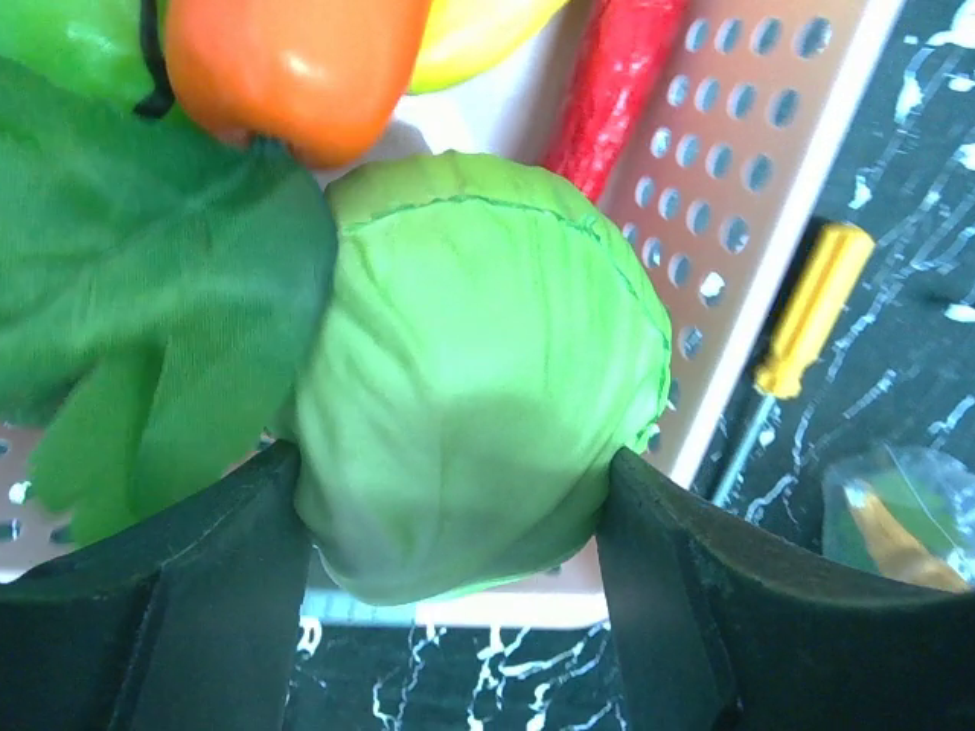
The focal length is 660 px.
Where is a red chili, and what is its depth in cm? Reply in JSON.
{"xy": [616, 76], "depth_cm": 17.9}
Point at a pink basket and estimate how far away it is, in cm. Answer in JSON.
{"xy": [745, 168], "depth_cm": 16.0}
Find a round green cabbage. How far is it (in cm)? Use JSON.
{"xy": [479, 381], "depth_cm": 10.9}
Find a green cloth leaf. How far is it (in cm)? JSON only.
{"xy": [14, 261], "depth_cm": 10.0}
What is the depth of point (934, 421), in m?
0.298
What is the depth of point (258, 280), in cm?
10.3
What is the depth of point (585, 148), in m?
0.188
